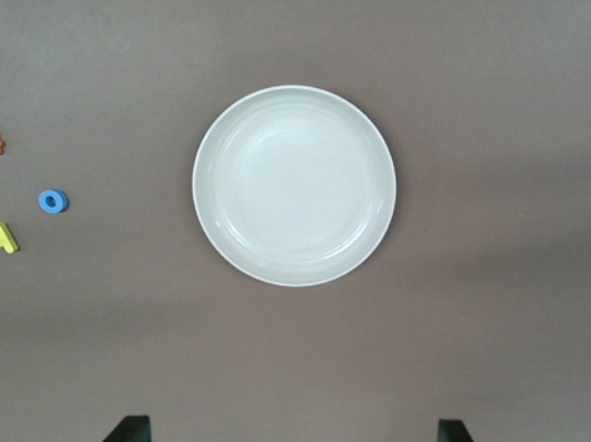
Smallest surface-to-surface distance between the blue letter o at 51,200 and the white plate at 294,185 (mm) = 140
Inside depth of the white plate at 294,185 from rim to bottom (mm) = 15
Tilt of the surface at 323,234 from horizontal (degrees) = 2
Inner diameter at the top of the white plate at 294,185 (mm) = 186
